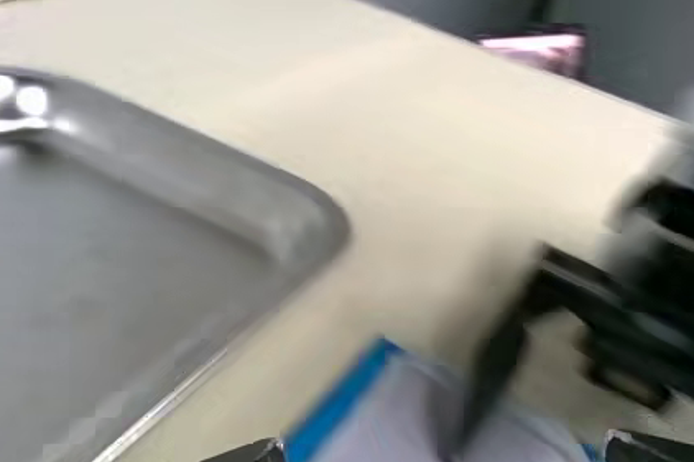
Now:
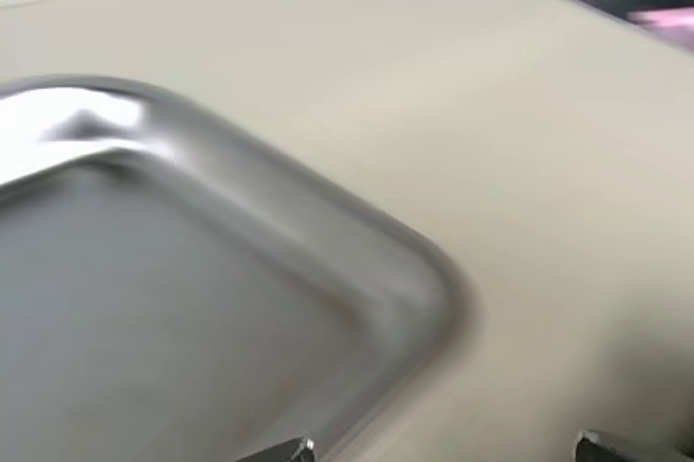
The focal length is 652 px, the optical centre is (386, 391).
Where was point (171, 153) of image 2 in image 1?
[77, 129]
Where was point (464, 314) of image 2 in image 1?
[346, 238]
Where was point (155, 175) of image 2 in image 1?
[62, 147]
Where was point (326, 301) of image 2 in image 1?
[229, 234]
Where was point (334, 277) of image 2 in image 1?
[234, 217]
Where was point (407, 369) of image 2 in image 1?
[302, 275]
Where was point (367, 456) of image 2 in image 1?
[276, 332]
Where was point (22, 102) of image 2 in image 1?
out of view
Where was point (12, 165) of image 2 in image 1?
out of view
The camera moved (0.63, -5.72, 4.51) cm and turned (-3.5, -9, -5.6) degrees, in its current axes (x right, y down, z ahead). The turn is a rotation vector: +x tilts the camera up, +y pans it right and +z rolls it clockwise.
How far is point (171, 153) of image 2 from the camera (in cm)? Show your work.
In image 1: (77, 129)
Lens distortion: small
Without the rotation = (77, 129) rotated by (3.5, 9, 5.6) degrees = (215, 74)
Parallax in y = 74 - 153 = -79 px
Pixels from centre = 74 - 391 = -317 px
Depth = (focal length * move down - pixels from centre * move ahead) / parallax = (652 * (-5.72) - (-317) * 4.51) / (-79) = (-3729.44 - (-1429.67)) / (-79) = -2299.77 / (-79) = 29.1 cm
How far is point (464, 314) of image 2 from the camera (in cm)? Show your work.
In image 1: (346, 238)
Lens distortion: small
Without the rotation = (346, 238) rotated by (3.5, 9, 5.6) degrees = (466, 196)
Parallax in y = 196 - 314 = -118 px
Pixels from centre = 196 - 391 = -195 px
Depth = (focal length * move down - pixels from centre * move ahead) / parallax = (652 * (-5.72) - (-195) * 4.51) / (-118) = (-3729.44 - (-879.45)) / (-118) = -2849.99 / (-118) = 24.2 cm
